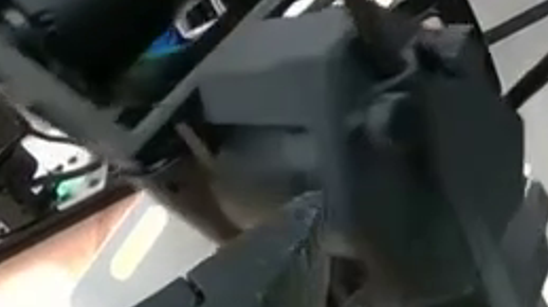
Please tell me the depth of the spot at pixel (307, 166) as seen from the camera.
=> The camera is 157 millimetres from the spot at pixel (307, 166).
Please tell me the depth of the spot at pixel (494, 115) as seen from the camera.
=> The camera is 167 millimetres from the spot at pixel (494, 115).
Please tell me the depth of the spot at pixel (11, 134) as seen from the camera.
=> The camera is 636 millimetres from the spot at pixel (11, 134).
